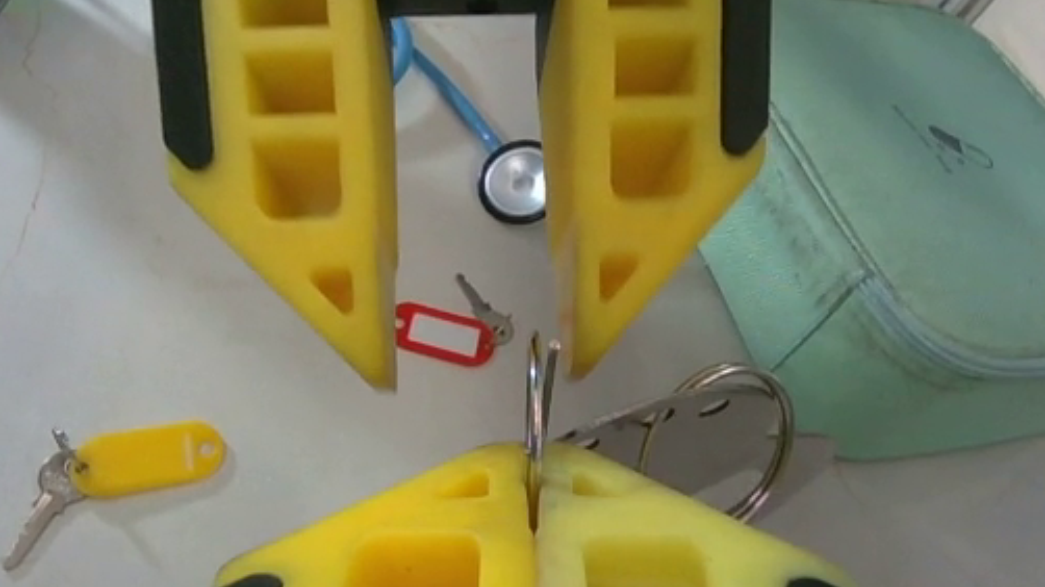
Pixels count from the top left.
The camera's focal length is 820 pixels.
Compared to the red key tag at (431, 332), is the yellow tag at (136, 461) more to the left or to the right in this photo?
left

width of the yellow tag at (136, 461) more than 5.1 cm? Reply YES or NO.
NO.

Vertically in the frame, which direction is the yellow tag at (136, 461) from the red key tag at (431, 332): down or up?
down

